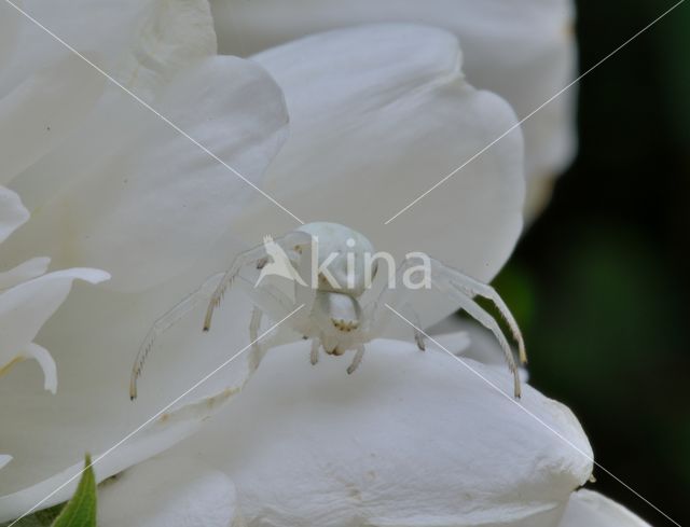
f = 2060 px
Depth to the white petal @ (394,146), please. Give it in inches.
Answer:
5.3 inches
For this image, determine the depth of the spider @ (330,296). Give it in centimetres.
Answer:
14.2 centimetres
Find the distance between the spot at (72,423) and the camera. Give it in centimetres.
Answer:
12.7 centimetres
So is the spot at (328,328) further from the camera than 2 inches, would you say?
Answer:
Yes
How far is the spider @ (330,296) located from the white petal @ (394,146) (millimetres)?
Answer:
13 millimetres
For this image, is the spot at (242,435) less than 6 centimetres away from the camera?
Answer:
No
